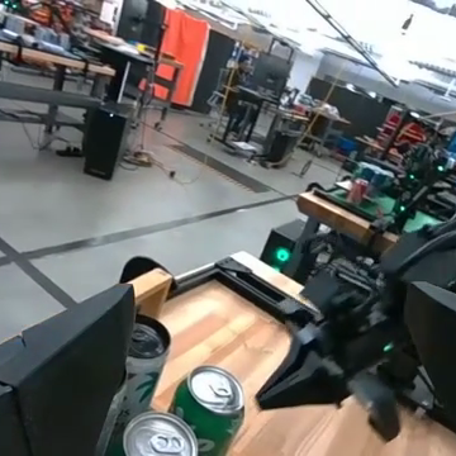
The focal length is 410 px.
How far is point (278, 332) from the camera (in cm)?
71.6
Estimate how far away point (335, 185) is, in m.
2.010
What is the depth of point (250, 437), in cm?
48.8
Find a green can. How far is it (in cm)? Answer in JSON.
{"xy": [210, 397], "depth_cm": 34.8}
